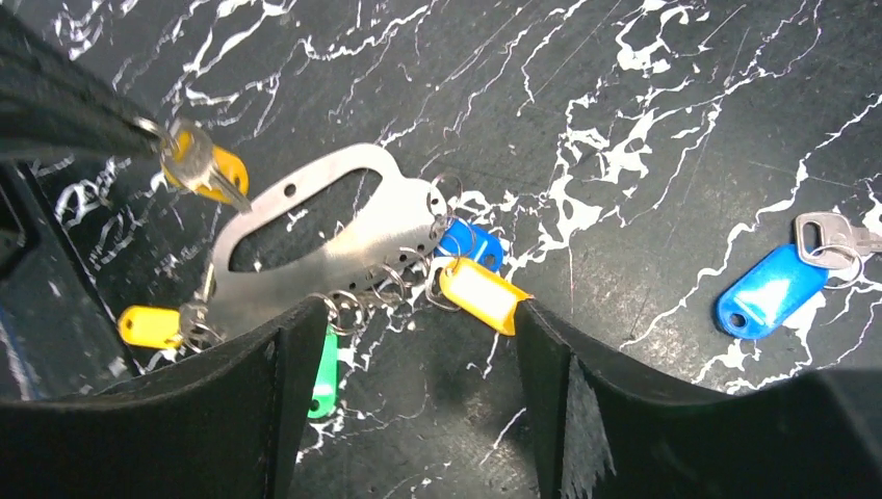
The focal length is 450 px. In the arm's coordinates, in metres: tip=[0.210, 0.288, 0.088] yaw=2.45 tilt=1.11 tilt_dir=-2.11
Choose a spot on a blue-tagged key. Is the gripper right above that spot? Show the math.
Blue-tagged key: pixel (779, 285)
Where the gripper would land: (467, 321)
Offset right in the picture ≈ 0.131 m
Offset up in the picture ≈ 0.011 m
Picture right, in the arm's axes = (cos(yaw), sin(yaw)) = (cos(2.45), sin(2.45)) = (-0.770, 0.638)
Picture up, in the arm's axes = (-sin(yaw), cos(yaw)) = (-0.638, -0.770)
Move = offset right × picture right + offset up × picture up = 0.131 × (-0.770, 0.638) + 0.011 × (-0.638, -0.770) = (-0.108, 0.075) m
Goal = tip + move = (0.210, 0.288) + (-0.108, 0.075) = (0.102, 0.363) m
Distance to move = √((-0.108)² + 0.075²) = 0.131 m
Lined up (within 0.02 m)? 0.131 ≥ 0.02, so no
